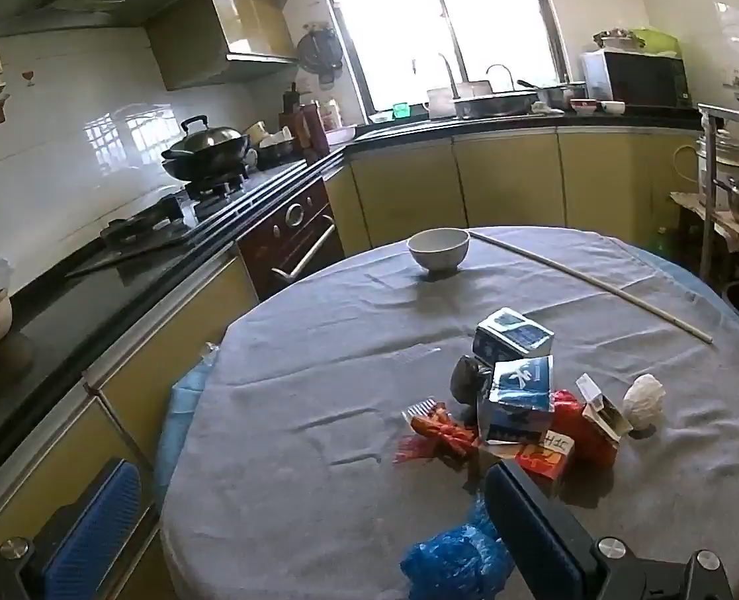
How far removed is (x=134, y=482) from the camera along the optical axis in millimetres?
90

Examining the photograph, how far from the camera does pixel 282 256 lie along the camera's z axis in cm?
95.2

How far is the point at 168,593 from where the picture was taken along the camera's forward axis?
450 millimetres

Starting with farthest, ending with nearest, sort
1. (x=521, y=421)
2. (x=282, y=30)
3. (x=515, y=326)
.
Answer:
(x=282, y=30) > (x=515, y=326) > (x=521, y=421)

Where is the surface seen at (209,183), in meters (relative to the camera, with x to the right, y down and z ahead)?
(-0.475, -0.367, 1.141)

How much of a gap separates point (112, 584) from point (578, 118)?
1.886m

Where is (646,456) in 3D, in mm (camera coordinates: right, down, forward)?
(274, 137, 304)

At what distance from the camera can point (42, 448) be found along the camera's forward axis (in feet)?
1.082

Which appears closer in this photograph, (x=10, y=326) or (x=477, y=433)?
(x=477, y=433)

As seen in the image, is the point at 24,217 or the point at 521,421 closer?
the point at 521,421

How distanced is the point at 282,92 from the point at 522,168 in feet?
4.303

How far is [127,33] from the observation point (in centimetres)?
110.9

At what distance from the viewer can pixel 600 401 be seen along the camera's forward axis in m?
0.284

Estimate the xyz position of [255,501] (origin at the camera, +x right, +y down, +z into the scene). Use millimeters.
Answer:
(-111, 202, 361)

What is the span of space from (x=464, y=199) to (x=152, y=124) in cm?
124.4

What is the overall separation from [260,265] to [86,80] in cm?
95.0

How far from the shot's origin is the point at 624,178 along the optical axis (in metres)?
1.375

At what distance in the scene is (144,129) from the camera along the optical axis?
123.1cm

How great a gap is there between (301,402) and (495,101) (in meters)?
1.520

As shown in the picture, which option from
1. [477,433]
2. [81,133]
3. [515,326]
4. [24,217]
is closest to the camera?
[477,433]

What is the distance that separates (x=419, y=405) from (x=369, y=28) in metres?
2.112

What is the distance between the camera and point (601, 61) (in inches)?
52.63

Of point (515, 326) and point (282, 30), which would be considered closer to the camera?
point (515, 326)
